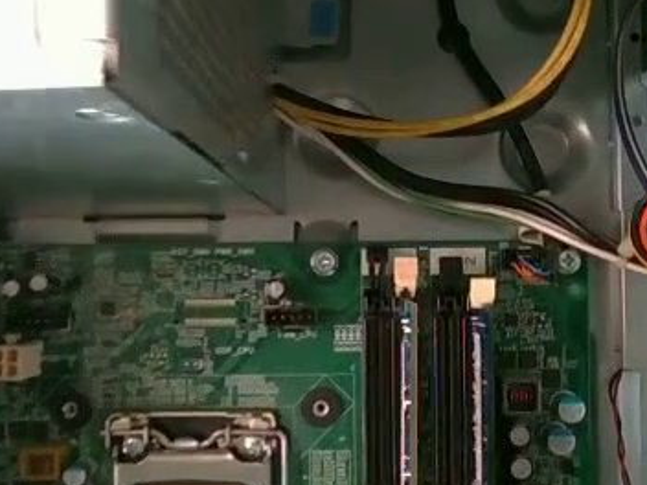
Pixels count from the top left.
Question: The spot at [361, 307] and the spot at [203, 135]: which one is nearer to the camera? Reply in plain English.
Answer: The spot at [203, 135] is closer to the camera.

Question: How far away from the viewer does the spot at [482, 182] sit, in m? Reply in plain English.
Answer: 0.221 m from the camera.

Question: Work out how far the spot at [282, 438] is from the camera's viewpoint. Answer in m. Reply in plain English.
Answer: Around 0.212 m.

